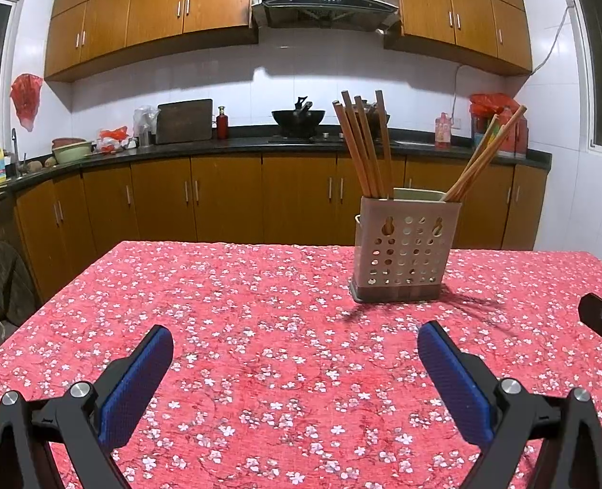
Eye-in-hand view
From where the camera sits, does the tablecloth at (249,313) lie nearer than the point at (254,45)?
yep

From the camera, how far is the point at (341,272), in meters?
0.465 m

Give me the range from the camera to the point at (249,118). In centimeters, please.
186.9 cm

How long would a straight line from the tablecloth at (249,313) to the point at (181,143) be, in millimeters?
1738 mm

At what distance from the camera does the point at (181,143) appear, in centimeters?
174.8 cm

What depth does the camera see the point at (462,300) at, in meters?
0.382 m

